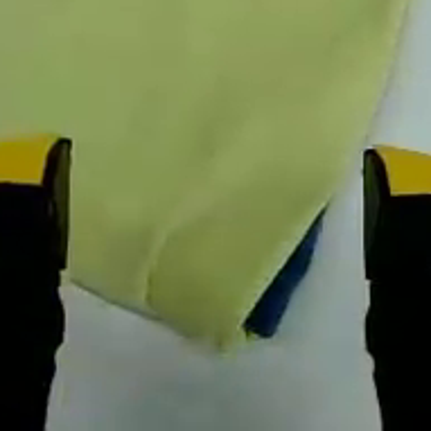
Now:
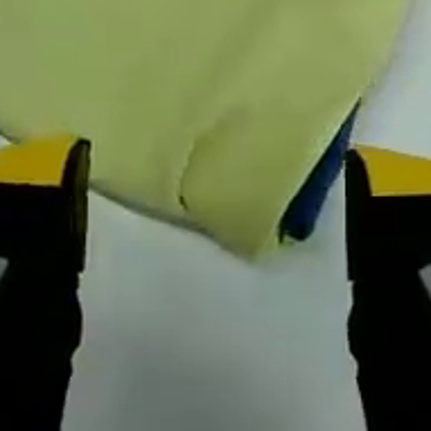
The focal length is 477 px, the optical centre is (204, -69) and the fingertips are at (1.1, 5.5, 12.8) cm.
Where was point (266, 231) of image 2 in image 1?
[234, 323]
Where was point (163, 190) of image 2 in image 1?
[131, 286]
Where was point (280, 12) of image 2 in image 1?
[256, 91]
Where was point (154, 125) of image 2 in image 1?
[126, 209]
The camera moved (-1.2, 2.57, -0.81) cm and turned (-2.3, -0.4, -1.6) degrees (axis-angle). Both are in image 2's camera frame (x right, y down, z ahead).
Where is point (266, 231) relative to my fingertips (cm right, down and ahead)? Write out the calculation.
Match in image 1: (234, 323)
Lens distortion: too large to triangulate
Estimated depth ≈ 12.0 cm
Right of the camera ≈ 1.8 cm
Down from the camera ≈ 8.8 cm
From the fingertips = (right, down, depth) - fingertips = (1.8, 8.8, 12.0) - (1.1, 5.5, 12.8) = (0.7, 3.3, -0.8) cm
Between the fingers? no
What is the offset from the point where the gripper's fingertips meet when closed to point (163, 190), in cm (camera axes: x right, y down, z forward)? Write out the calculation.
Match in image 1: (131, 286)
Lens distortion: too large to triangulate
Estimated depth ≈ 13.7 cm
Right of the camera ≈ -1.3 cm
Down from the camera ≈ 8.3 cm
From the fingertips = (right, down, depth) - fingertips = (-1.3, 8.3, 13.7) - (1.1, 5.5, 12.8) = (-2.4, 2.8, 0.9) cm
Between the fingers? no
